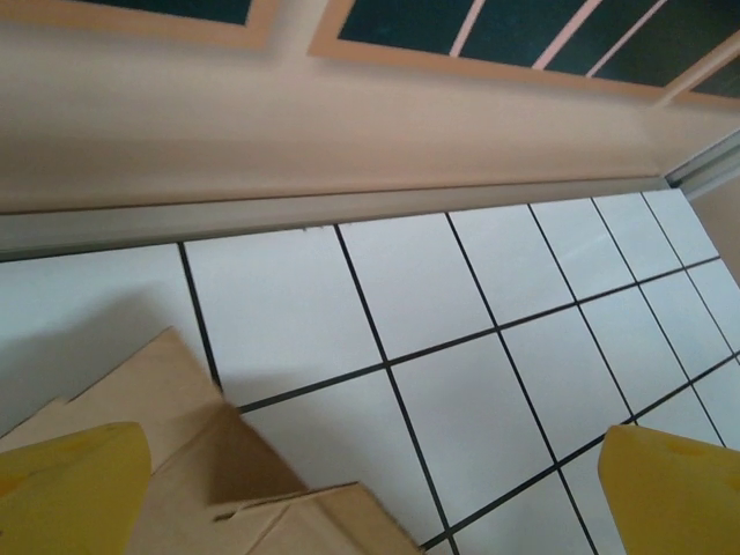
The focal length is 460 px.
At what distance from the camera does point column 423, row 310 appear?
31.1 cm.

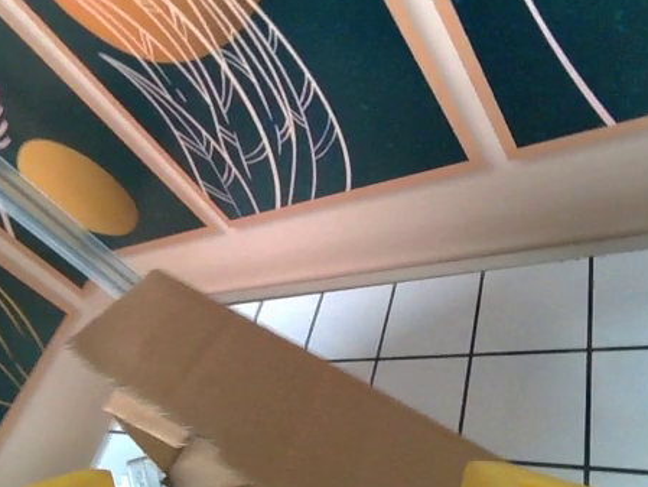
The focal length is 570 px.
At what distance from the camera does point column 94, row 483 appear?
8.0 cm.

